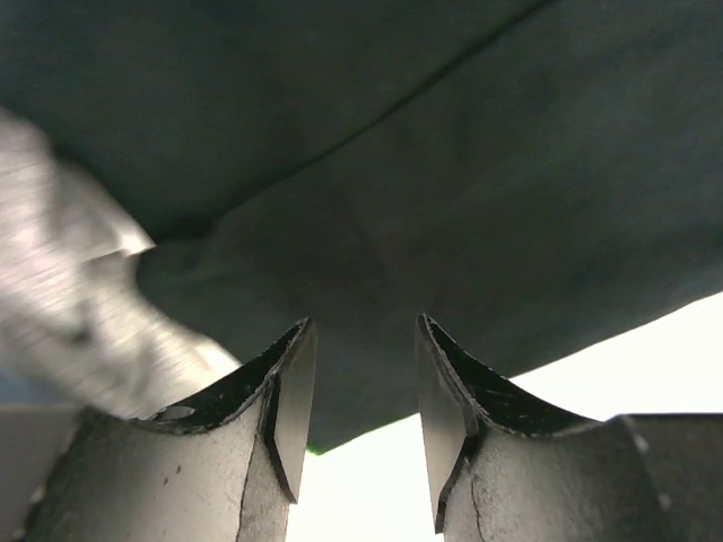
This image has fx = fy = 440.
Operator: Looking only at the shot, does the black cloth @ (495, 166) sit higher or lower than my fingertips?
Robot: higher
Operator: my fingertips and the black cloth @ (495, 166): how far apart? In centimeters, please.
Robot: roughly 7 centimeters
